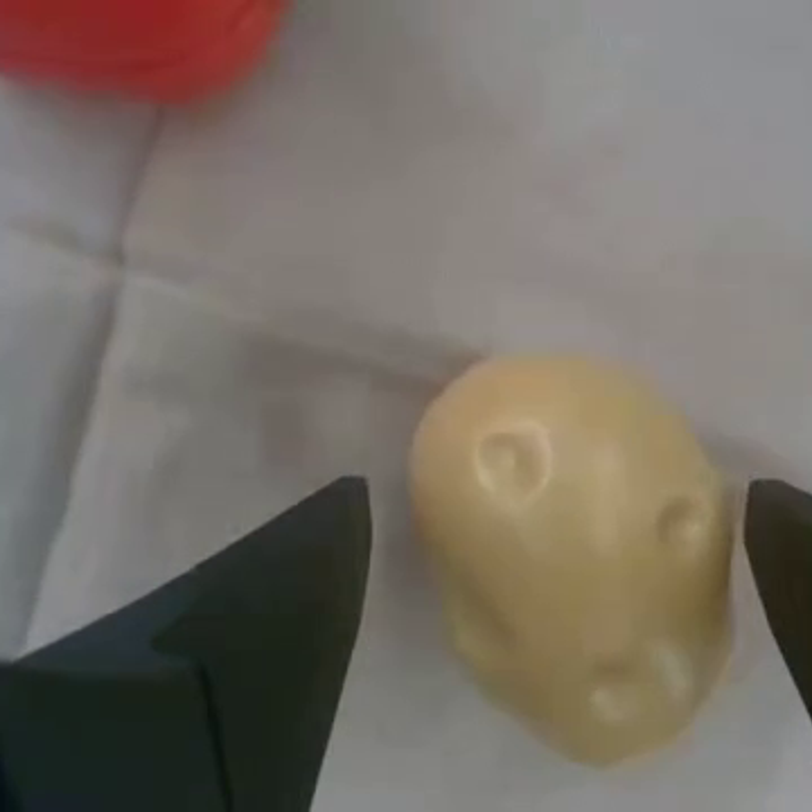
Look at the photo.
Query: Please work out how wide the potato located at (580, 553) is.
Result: About 4.2cm
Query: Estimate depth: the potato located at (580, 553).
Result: About 9.5cm
